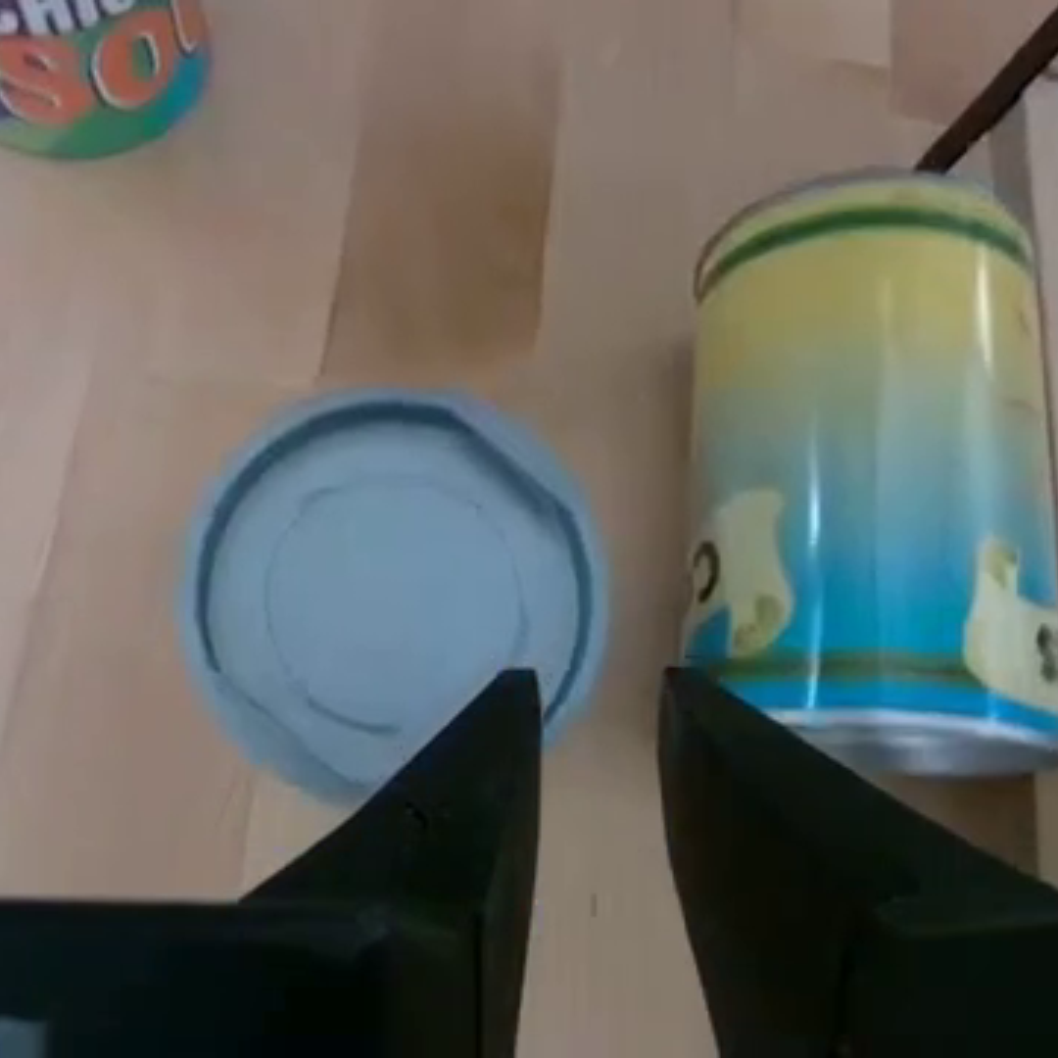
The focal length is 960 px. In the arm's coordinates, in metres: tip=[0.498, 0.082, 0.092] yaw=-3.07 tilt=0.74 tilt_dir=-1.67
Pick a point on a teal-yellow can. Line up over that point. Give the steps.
Teal-yellow can: pixel (883, 504)
Where the gripper would land: (487, 797)
Gap right in the picture ≈ 0.055 m
Gap up in the picture ≈ 0.038 m
Picture right, in the arm's axes = (cos(yaw), sin(yaw)) = (cos(-3.07), sin(-3.07)) = (-0.997, -0.072)
Picture up, in the arm's axes = (-sin(yaw), cos(yaw)) = (0.072, -0.997)
Move = gap right * picture right + gap up * picture up = 0.055 * (-0.997, -0.072) + 0.038 * (0.072, -0.997) = (-0.052, -0.042) m
Target = tip + move = (0.498, 0.082) + (-0.052, -0.042) = (0.446, 0.040) m
Distance to move = sqrt((-0.052)^2 + (-0.042)^2) = 0.067 m
Lined up before moving (within 0.02 m)? 0.067 >= 0.02, so no
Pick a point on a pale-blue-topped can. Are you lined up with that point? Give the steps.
Pale-blue-topped can: pixel (395, 589)
Where the gripper would land: (487, 797)
Gap right in the picture ≈ -0.022 m
Gap up in the picture ≈ 0.026 m
Picture right, in the arm's axes = (cos(yaw), sin(yaw)) = (cos(-3.07), sin(-3.07)) = (-0.997, -0.072)
Picture up, in the arm's axes = (-sin(yaw), cos(yaw)) = (0.072, -0.997)
Move = gap right * picture right + gap up * picture up = -0.022 * (-0.997, -0.072) + 0.026 * (0.072, -0.997) = (0.024, -0.024) m
Target = tip + move = (0.498, 0.082) + (0.024, -0.024) = (0.522, 0.058) m
Distance to move = sqrt(0.024^2 + (-0.024)^2) = 0.034 m
Lined up (within 0.02 m)? 0.034 >= 0.02, so no
